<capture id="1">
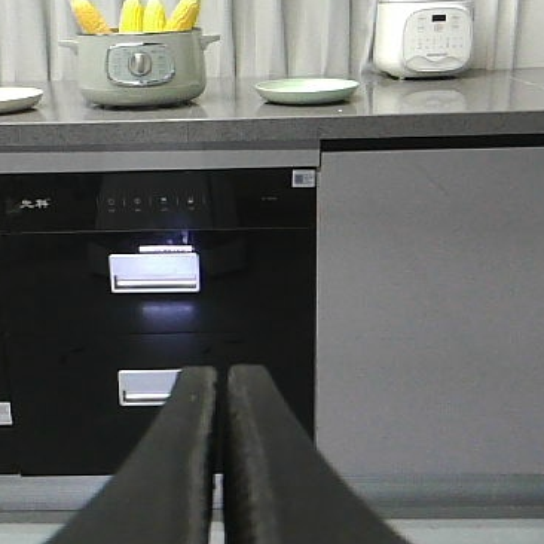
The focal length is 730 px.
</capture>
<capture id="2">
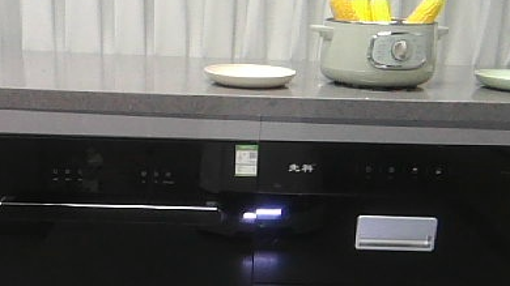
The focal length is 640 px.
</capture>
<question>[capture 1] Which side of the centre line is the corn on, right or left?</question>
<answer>left</answer>
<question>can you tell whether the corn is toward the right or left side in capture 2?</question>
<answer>right</answer>
